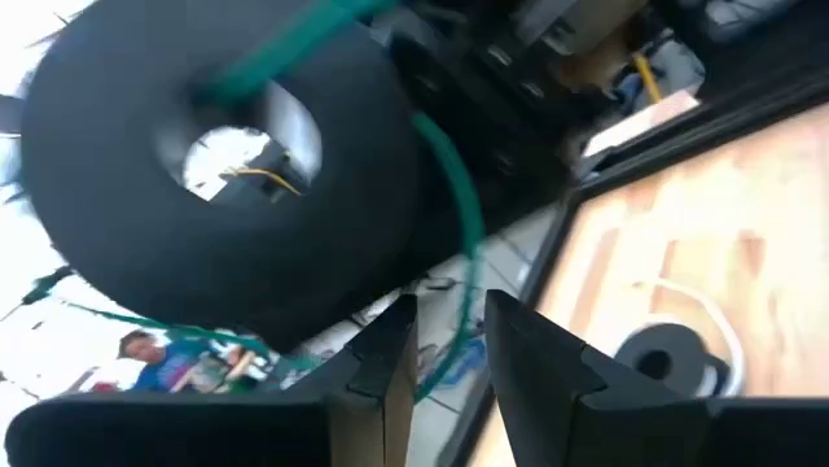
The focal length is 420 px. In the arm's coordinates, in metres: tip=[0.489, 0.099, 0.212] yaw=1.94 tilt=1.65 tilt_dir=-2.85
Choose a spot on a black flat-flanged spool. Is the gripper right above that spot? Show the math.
Black flat-flanged spool: pixel (200, 263)
Spot straight below the gripper: below the image
Error right in the image ≈ -0.019 m
Error up in the image ≈ -0.031 m (measured in the arm's xy plane; from this camera angle, the point appears above the landing spot)
Image right, in the arm's axes = (cos(yaw), sin(yaw)) = (cos(1.94), sin(1.94)) = (-0.361, 0.933)
Image up, in the arm's axes = (-sin(yaw), cos(yaw)) = (-0.933, -0.361)
Move = error right · image right + error up · image up = -0.019 · (-0.361, 0.933) + (-0.031) · (-0.933, -0.361) = (0.036, -0.007) m
Target = tip + move = (0.489, 0.099) + (0.036, -0.007) = (0.525, 0.092) m
Distance to move = √(0.036² + (-0.007)²) = 0.037 m
Lined up (within 0.02 m)? 0.037 ≥ 0.02, so no
